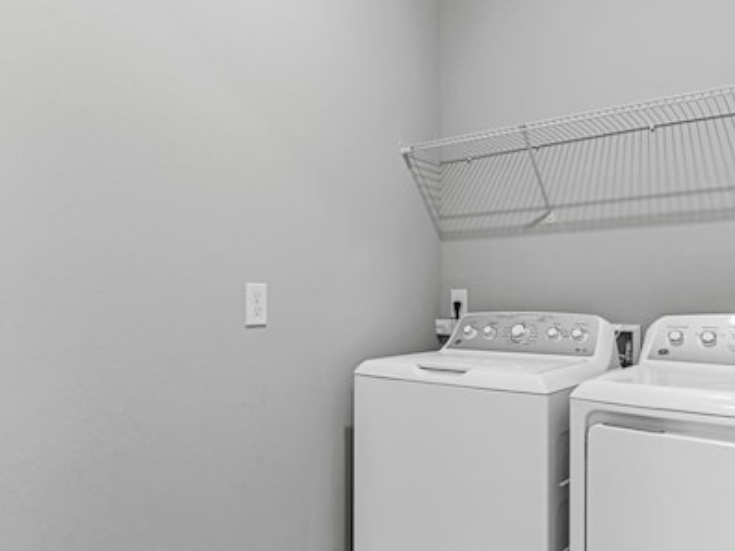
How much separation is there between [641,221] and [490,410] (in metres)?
0.93

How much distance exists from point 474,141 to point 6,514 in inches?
74.9

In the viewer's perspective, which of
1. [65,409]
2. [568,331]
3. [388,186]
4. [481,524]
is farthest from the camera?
[388,186]

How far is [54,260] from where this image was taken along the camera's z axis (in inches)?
48.8

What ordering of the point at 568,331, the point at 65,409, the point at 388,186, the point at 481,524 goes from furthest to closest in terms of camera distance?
the point at 388,186
the point at 568,331
the point at 481,524
the point at 65,409

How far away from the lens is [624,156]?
2.04m

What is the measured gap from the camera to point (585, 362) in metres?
1.71

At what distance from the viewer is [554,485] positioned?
1.44 meters

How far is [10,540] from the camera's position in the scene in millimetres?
1151

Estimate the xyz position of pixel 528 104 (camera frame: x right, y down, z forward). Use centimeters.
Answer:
(60, -63, 225)

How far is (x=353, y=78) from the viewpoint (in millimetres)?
2042

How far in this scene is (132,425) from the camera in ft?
4.46

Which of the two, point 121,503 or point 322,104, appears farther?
point 322,104

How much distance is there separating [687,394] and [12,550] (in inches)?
55.2

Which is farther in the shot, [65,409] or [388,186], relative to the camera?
[388,186]

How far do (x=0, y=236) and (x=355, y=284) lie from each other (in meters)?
1.09

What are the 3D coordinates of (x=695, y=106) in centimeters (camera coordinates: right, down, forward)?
(104, -53, 191)

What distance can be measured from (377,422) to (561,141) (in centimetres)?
120

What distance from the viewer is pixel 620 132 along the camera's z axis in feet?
6.70

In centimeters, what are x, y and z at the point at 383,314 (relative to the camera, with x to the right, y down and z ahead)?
(6, 14, 213)

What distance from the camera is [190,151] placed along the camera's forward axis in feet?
4.97

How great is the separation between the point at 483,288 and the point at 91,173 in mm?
1499

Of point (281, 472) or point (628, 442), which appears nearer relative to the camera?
point (628, 442)
